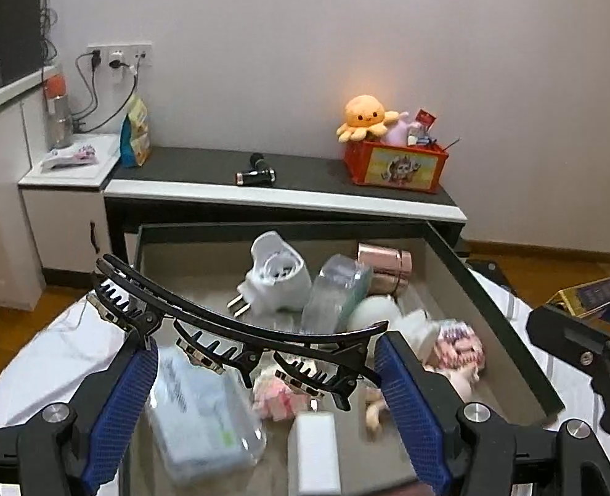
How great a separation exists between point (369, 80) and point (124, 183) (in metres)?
0.905

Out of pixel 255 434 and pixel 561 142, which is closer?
pixel 255 434

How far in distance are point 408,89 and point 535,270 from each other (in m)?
1.201

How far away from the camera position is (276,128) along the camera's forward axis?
1.318m

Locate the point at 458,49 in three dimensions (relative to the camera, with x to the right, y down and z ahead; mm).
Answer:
(602, -737, 1215)

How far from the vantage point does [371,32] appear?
3.794ft

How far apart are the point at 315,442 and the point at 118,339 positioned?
0.169 metres

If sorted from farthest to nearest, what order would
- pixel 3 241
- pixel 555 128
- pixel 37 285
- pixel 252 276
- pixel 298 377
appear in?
pixel 555 128, pixel 37 285, pixel 3 241, pixel 252 276, pixel 298 377

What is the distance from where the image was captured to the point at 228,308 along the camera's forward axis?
30.1 cm

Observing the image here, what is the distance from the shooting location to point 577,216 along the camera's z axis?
1770 millimetres

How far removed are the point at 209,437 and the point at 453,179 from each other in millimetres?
1572

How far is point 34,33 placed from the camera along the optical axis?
0.860 meters

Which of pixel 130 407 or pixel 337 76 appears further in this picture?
pixel 337 76

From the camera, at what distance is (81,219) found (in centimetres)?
101.1

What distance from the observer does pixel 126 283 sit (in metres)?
0.103

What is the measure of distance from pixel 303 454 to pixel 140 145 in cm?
117.2

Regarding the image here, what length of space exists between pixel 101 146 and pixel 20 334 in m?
0.697

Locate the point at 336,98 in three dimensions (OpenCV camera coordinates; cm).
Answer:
(12.0, -53.0, 128.3)

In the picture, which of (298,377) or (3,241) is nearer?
(298,377)

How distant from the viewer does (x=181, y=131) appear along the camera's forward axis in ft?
4.166

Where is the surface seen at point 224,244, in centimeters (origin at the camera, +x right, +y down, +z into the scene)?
(-6.8, -0.3, 31.5)

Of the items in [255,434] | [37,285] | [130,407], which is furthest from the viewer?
[37,285]

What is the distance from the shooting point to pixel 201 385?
209 mm
